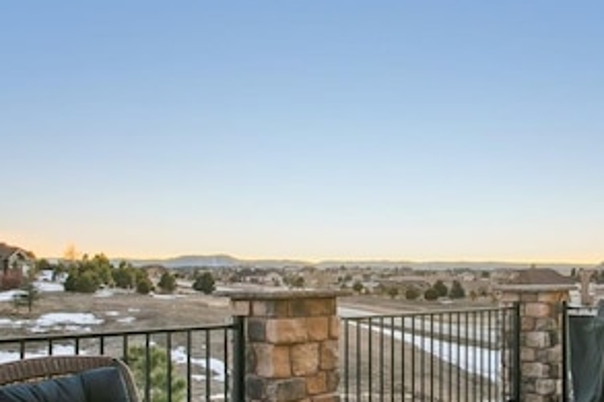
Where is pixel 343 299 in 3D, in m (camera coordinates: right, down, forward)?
(0.28, 0.65, 3.73)

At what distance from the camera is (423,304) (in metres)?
5.94

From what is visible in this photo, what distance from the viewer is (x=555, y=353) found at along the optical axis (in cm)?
483

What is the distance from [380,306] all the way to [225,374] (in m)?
2.30

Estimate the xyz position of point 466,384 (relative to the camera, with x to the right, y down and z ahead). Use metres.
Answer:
(1.49, 1.65, 4.95)

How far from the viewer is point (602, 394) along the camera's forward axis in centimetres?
405

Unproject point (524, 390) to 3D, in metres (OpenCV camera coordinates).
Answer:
(2.02, 1.71, 4.90)

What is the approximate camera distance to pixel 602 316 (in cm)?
430

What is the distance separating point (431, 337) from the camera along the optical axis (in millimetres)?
4479

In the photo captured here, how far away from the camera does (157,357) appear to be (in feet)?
26.3

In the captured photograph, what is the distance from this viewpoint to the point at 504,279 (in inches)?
209

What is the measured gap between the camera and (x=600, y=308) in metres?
4.41

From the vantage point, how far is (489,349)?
4944mm
